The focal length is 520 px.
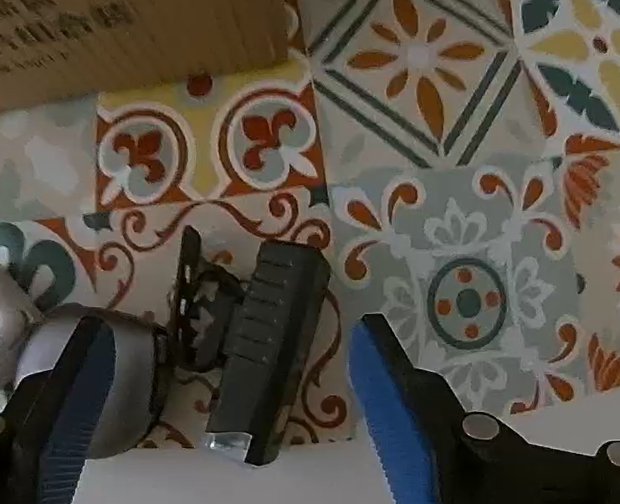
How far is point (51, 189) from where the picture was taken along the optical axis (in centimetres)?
19.6

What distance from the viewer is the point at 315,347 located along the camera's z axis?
0.589ft

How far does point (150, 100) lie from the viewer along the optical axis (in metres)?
0.201

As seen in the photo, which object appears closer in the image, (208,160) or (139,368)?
(139,368)

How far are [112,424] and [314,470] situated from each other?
71mm

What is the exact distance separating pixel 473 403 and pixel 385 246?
66mm

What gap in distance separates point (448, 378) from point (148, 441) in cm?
11.0

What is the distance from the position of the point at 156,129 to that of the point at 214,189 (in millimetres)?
37

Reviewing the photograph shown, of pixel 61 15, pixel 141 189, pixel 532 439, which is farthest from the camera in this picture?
pixel 141 189

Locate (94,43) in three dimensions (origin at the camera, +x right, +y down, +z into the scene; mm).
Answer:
(-76, -74, 161)

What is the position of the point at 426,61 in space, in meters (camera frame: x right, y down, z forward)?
(0.050, -0.076, 0.198)

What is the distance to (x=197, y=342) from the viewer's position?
17.1 centimetres

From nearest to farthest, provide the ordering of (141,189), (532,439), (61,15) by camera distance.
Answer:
1. (61,15)
2. (532,439)
3. (141,189)

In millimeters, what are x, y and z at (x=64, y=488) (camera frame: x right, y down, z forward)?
(-41, 43, 77)

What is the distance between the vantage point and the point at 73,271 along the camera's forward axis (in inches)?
7.44

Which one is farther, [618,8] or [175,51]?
[618,8]

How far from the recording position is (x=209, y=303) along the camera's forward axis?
17.2cm

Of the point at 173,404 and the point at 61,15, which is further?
the point at 173,404

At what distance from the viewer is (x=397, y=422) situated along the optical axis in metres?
0.091

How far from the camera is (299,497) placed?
170 mm

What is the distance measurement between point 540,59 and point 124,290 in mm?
197

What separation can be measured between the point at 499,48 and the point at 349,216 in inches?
3.92

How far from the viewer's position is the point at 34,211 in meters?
0.194
